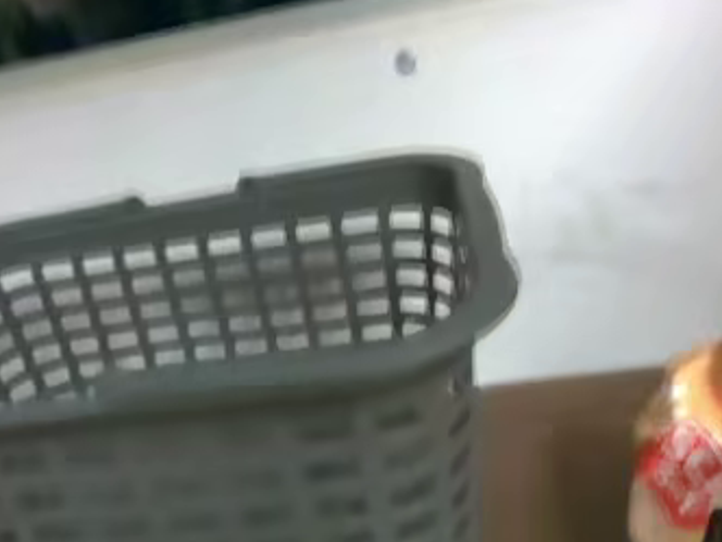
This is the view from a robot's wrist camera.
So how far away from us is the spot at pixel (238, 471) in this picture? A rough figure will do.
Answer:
13 inches
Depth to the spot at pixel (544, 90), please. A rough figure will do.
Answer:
24 inches
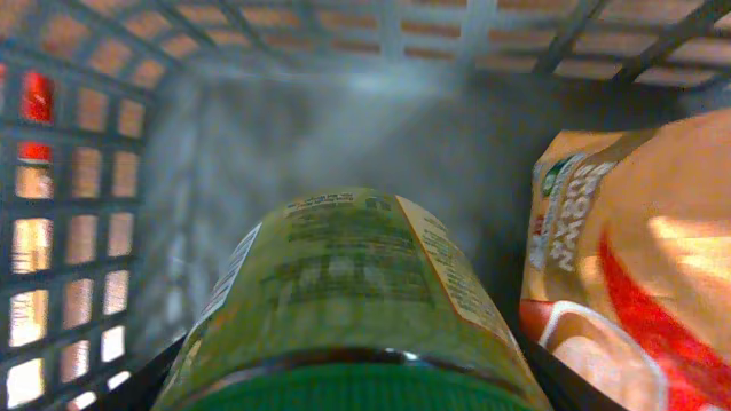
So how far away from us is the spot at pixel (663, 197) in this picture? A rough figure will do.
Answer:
4 inches
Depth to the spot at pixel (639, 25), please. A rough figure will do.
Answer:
5 inches
